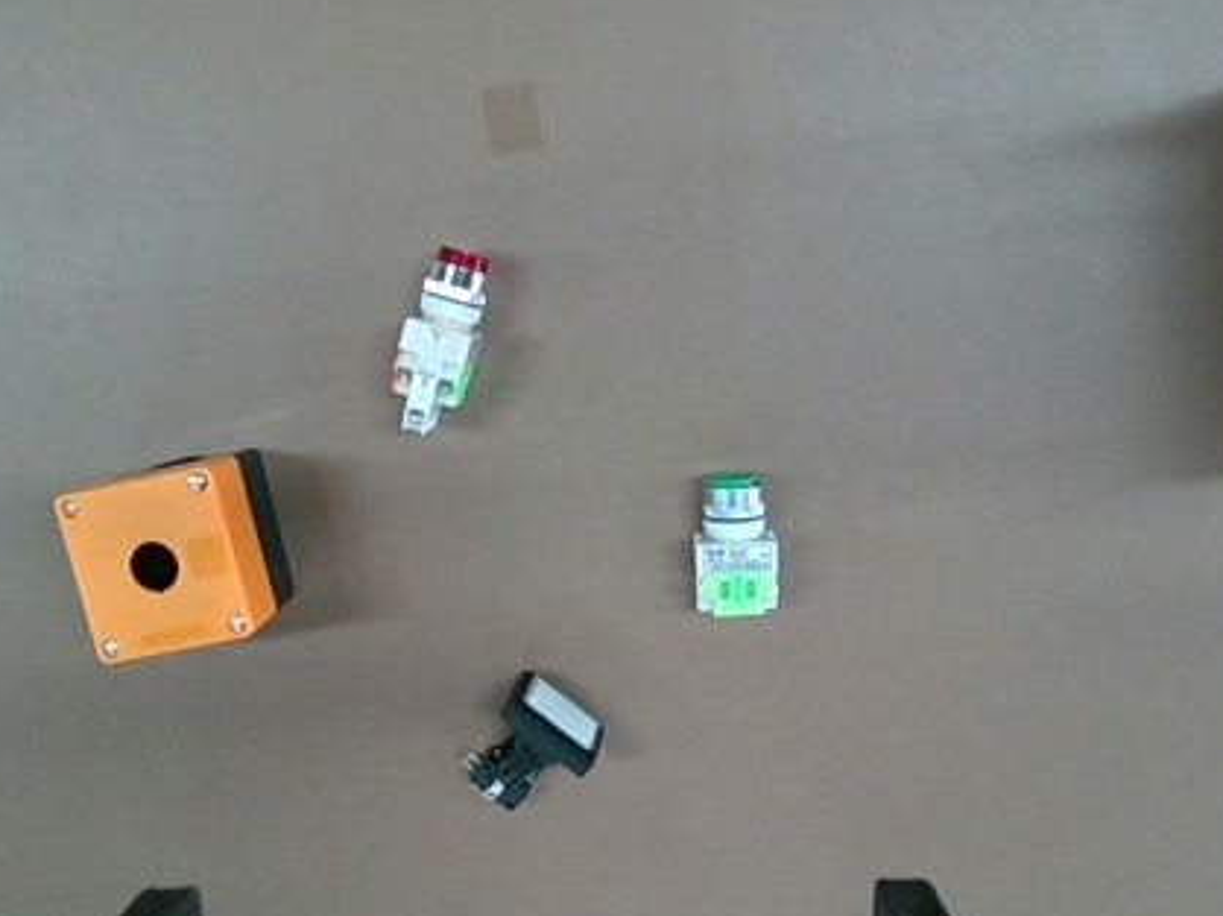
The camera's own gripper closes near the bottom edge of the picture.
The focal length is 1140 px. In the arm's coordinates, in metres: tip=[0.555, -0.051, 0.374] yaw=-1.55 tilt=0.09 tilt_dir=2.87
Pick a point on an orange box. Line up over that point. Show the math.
Orange box: pixel (177, 548)
Where the gripper would land: (617, 469)
Offset right in the picture ≈ -0.187 m
Offset up in the picture ≈ -0.019 m
Picture right, in the arm's axes = (cos(yaw), sin(yaw)) = (cos(-1.55), sin(-1.55)) = (0.021, -1.000)
Picture up, in the arm's axes = (-sin(yaw), cos(yaw)) = (1.000, 0.021)
Move = offset right × picture right + offset up × picture up = -0.187 × (0.021, -1.000) + (-0.019) × (1.000, 0.021) = (-0.023, 0.187) m
Goal = tip + move = (0.555, -0.051) + (-0.023, 0.187) = (0.532, 0.136) m
Length of the move = √((-0.023)² + 0.187²) = 0.188 m
Lined up before moving (within 0.02 m)? 0.188 ≥ 0.02, so no
